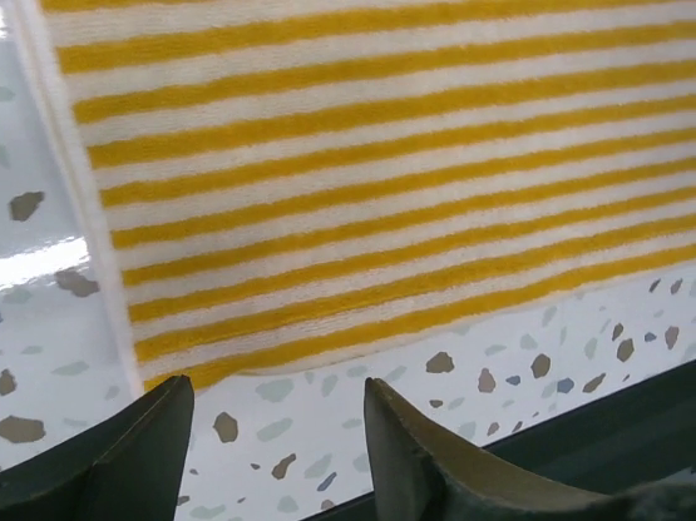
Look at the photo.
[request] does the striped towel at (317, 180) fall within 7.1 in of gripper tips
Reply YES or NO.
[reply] YES.
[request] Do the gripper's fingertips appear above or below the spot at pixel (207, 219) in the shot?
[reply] Below.
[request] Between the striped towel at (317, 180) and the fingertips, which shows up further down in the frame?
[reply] The fingertips.
